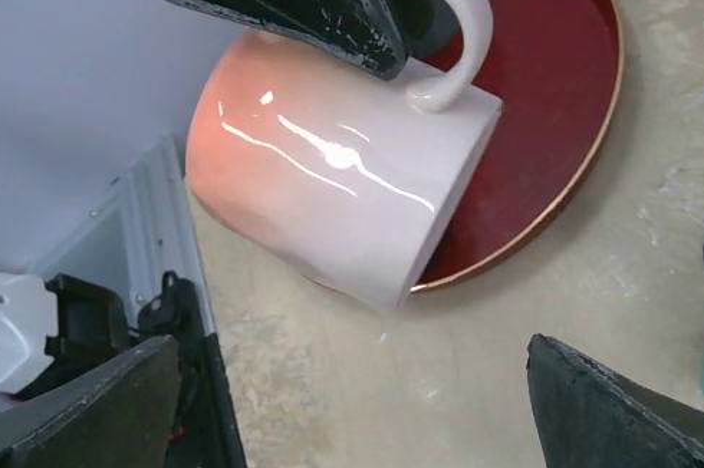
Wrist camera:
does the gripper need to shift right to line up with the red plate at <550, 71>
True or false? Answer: True
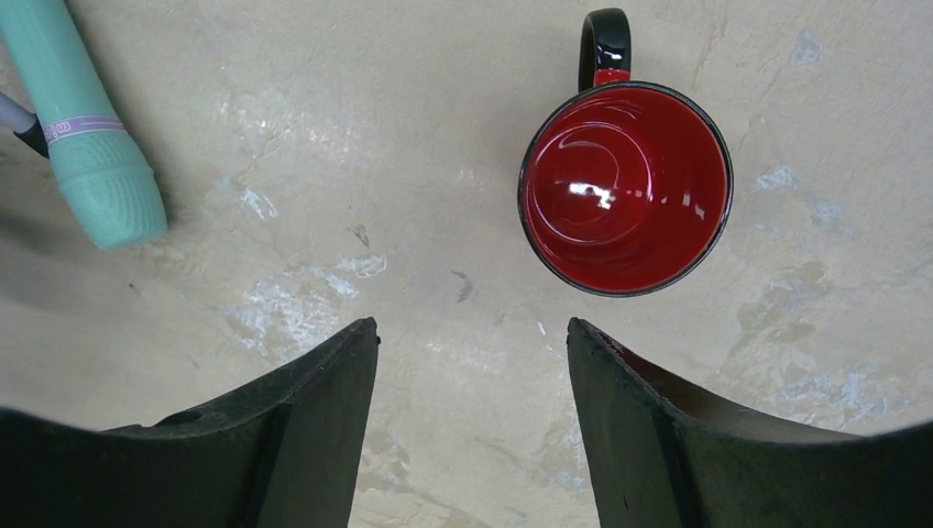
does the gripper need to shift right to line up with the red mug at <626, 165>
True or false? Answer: True
